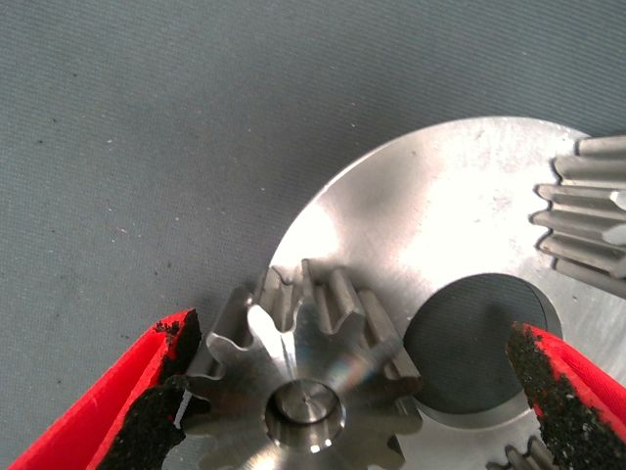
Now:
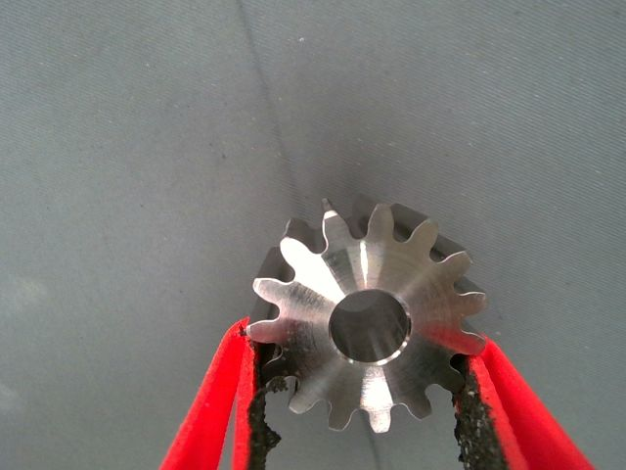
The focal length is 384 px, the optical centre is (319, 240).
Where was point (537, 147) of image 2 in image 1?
out of view
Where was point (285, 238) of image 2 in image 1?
moved
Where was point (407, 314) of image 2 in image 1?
moved
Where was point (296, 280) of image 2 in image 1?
moved
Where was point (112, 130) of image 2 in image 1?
out of view
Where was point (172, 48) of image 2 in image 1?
out of view
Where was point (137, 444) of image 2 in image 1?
out of view
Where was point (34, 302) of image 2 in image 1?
out of view
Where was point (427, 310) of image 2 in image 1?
moved
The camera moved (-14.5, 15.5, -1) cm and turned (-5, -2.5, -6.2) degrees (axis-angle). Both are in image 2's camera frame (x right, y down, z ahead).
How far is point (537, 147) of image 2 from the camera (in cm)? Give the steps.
In image 1: out of view, so can't triangulate
Depth by eye ~ 16.0 cm
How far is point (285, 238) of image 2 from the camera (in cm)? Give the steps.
In image 1: it moved, so can't triangulate
Depth by eye ~ 7.3 cm
